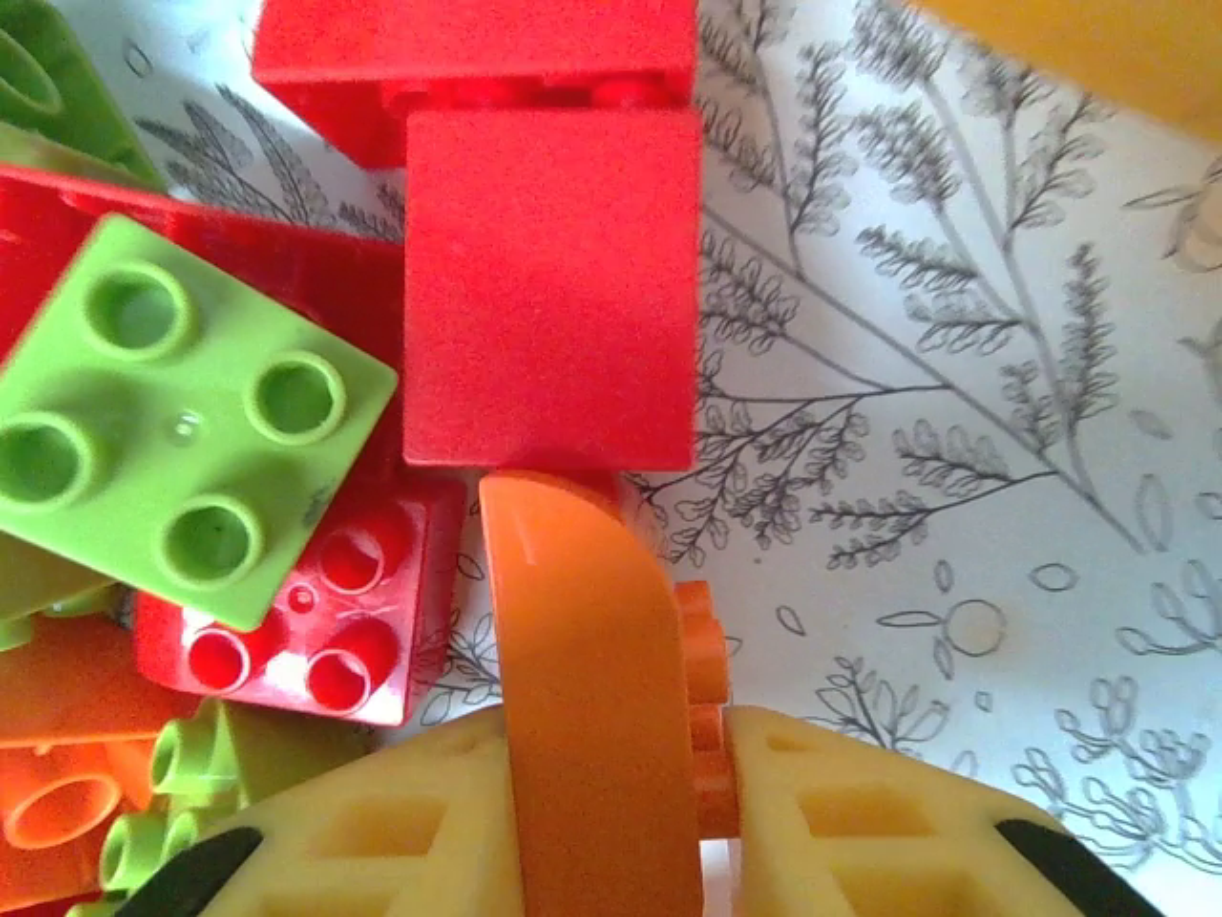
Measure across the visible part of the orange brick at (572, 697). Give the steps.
Physical span ≈ 1.9 cm
Endpoints: (504, 705), (686, 685)
Span in pixels = √((686 - 504)² + (705 - 685)²) = 183 px
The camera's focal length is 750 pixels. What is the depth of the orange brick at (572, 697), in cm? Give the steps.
Distance = focal length × physical span / span in pixels = 750 × 1.9 / 183 = 7.8 cm
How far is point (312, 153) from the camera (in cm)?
11.1
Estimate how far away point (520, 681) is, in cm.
7.7
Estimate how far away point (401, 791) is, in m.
0.071
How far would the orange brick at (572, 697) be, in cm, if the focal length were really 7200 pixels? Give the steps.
Distance = focal length × physical span / span in pixels = 7200 × 1.9 / 183 = 74.8 cm
